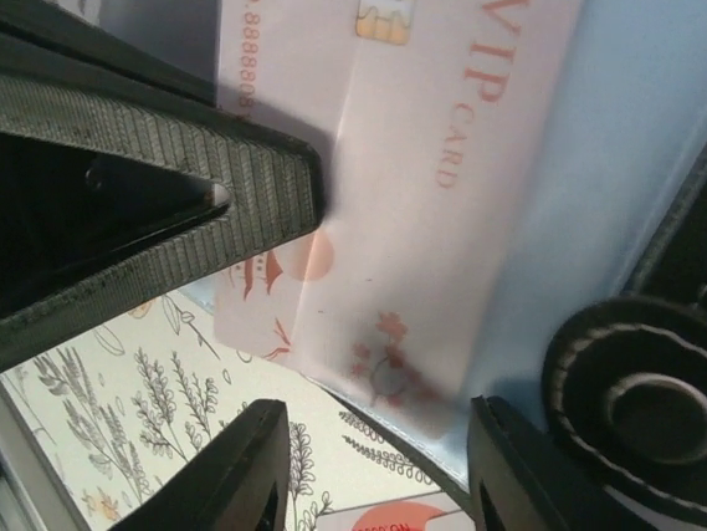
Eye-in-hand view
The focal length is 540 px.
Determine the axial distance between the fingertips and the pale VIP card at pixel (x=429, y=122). 0.5 inches
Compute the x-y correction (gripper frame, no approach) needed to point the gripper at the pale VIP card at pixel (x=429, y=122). 0.3 inches right; 2.0 inches up
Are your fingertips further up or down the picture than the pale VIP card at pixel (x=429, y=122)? down
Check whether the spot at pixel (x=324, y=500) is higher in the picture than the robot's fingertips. no
